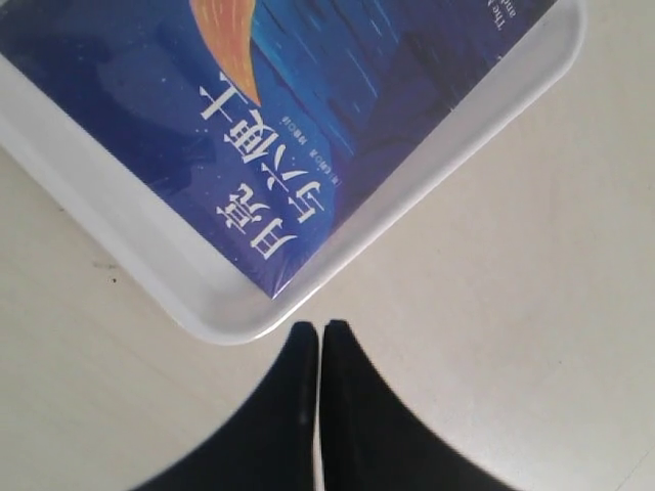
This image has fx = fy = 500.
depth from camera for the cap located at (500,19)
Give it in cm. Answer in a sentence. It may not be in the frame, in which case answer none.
none

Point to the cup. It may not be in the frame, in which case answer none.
none

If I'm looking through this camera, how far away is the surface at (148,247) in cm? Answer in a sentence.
The estimated depth of the surface at (148,247) from the camera is 21.2 cm.

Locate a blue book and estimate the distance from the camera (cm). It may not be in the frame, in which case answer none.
(308,124), 21.8 cm

